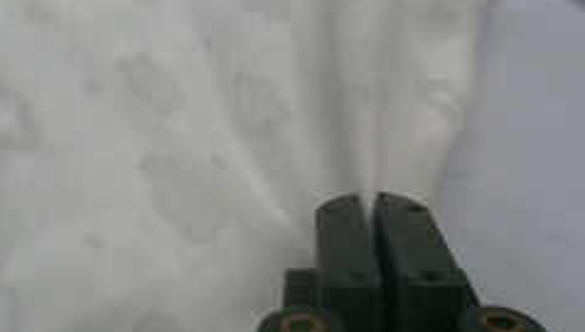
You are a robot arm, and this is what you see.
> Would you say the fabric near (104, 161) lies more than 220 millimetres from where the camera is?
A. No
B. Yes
A
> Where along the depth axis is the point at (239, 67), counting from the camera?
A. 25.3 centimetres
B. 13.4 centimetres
B
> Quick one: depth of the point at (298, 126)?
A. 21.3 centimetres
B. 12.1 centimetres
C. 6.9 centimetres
B
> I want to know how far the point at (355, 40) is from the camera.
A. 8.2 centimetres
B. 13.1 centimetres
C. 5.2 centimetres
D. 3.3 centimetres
B
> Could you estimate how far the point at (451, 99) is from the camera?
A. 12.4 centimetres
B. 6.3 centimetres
A
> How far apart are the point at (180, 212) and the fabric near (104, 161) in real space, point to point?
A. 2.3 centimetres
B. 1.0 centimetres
A
